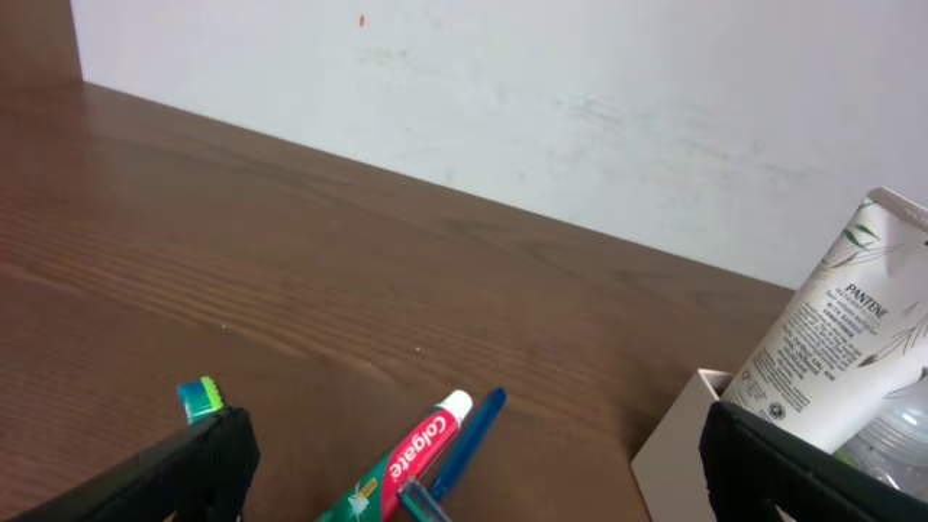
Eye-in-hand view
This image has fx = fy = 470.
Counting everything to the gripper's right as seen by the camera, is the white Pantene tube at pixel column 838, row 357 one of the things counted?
Yes.
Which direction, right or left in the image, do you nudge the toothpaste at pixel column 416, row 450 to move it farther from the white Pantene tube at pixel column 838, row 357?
Left.
